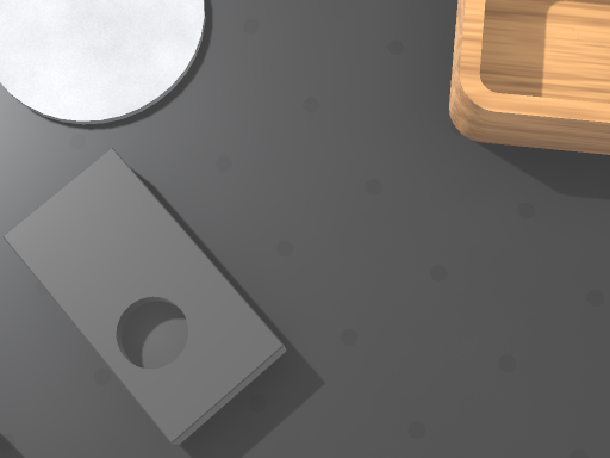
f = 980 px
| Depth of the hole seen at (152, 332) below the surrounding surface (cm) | 1.0 |
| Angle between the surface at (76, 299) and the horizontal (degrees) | 0 |
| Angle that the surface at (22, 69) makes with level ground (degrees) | 0 |
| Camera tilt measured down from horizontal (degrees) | 76 |
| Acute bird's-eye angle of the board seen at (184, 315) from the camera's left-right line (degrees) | 49 |
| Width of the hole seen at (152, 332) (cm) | 2.8 |
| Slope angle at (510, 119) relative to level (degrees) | 90 |
